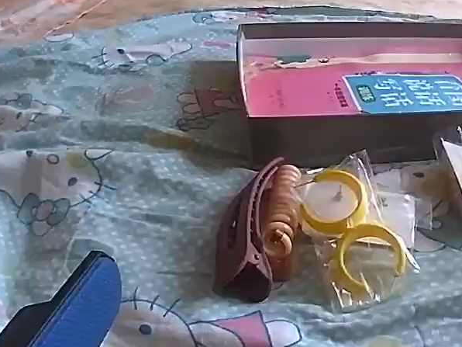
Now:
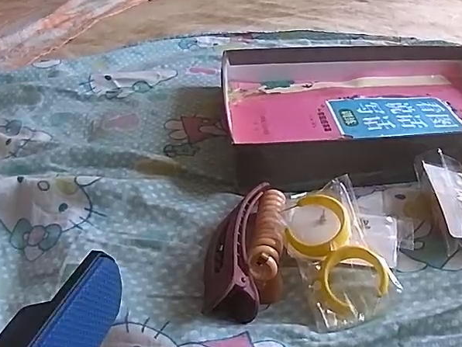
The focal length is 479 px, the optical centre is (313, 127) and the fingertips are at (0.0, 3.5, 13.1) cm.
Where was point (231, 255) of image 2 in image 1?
[244, 231]
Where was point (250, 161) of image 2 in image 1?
[266, 135]
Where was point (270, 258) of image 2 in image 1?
[284, 235]
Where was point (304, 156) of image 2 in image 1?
[320, 131]
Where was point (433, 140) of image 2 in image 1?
[452, 117]
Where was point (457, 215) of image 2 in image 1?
out of view
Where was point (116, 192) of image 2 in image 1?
[127, 166]
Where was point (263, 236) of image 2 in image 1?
[278, 212]
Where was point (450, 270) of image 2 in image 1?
out of view
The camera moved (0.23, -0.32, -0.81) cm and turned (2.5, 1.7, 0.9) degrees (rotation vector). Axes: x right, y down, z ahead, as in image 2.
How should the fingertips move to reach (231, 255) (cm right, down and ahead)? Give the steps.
In image 1: (244, 231)
Lens distortion: small
With the camera's turn undone = (244, 231) rotated by (-2.5, -1.7, -0.9) degrees = (230, 255)
Disparity in x = 230 − 231 = -1 px, too small to triangulate
Depth by eye ≈ 24.1 cm
Right of the camera ≈ -4.3 cm
Down from the camera ≈ 6.7 cm
From the fingertips = (right, down, depth) − fingertips = (-4.3, 6.7, 24.1) − (0.0, 3.5, 13.1) = (-4.3, 3.2, 11.0) cm
Between the fingers? no
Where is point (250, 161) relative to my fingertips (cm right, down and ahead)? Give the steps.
In image 1: (266, 135)
Lens distortion: small
With the camera's turn undone = (266, 135) rotated by (-2.5, -1.7, -0.9) degrees = (252, 157)
Disparity in y = 157 − 161 = -4 px, too small to triangulate
Depth by eye ≈ 31.5 cm
Right of the camera = (x − centre x) × depth ÷ focal length = (250 − 313) × 31.5 ÷ 479 = -4.1 cm
Down from the camera = (y − centre y) × depth ÷ focal length = (161 − 127) × 31.5 ÷ 479 = 2.2 cm
From the fingertips = (right, down, depth) − fingertips = (-4.1, 2.2, 31.5) − (0.0, 3.5, 13.1) = (-4.1, -1.3, 18.4) cm
Between the fingers? no
